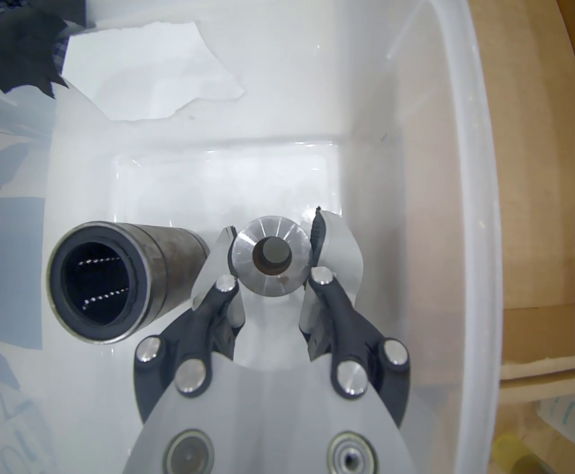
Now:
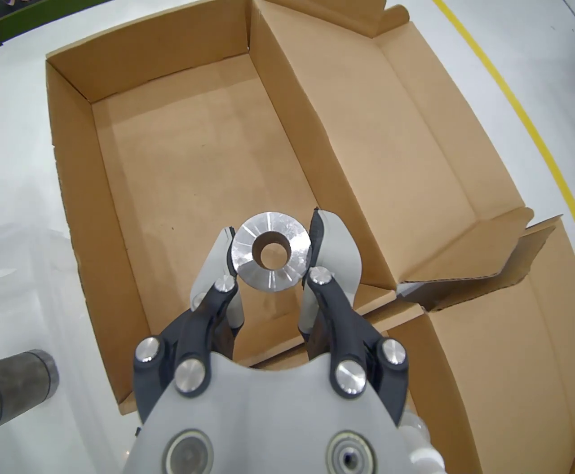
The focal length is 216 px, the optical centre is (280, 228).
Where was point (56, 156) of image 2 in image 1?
out of view
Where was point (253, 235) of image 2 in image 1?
moved
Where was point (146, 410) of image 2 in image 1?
on the gripper
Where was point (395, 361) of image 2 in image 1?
on the gripper
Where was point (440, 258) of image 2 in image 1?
out of view
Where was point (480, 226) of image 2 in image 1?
out of view
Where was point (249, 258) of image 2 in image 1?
moved
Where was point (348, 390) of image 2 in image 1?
on the gripper
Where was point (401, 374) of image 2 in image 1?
on the gripper
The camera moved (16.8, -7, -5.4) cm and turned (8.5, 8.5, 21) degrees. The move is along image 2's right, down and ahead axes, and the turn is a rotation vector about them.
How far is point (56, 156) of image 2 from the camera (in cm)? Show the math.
Match in image 1: out of view, so can't triangulate
Depth ≈ 16.3 cm
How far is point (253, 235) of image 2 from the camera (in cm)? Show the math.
Match in image 1: it moved, so can't triangulate
Depth ≈ 10.6 cm
